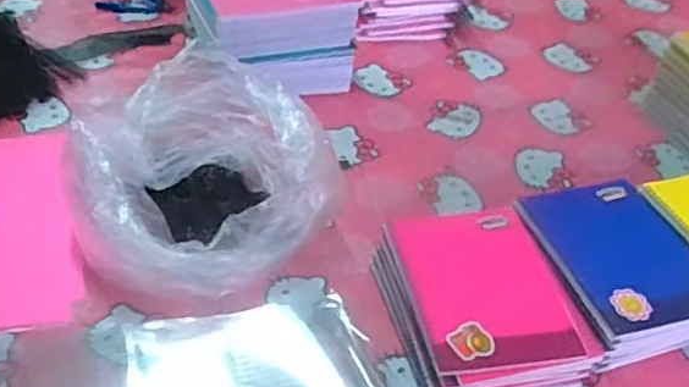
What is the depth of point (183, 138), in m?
0.696
